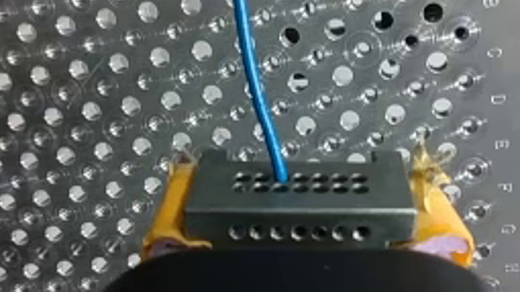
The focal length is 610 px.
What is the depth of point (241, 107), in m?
0.28
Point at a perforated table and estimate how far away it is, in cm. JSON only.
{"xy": [21, 103], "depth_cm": 29.5}
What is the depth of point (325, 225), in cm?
11.6
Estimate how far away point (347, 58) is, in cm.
26.4
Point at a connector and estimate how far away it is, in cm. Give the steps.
Pixel: (300, 223)
Endpoints: (184, 200), (412, 200)
Apparent size = 412 - 184 = 228 px
Physical size ≈ 4.4 cm
Depth = focal length × physical size / apparent size = 610 × 4.4 / 228 = 11.8 cm
